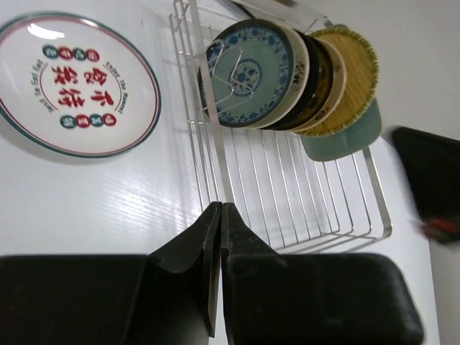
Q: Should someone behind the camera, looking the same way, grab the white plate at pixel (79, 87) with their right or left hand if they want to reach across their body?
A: right
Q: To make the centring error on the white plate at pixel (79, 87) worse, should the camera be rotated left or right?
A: right
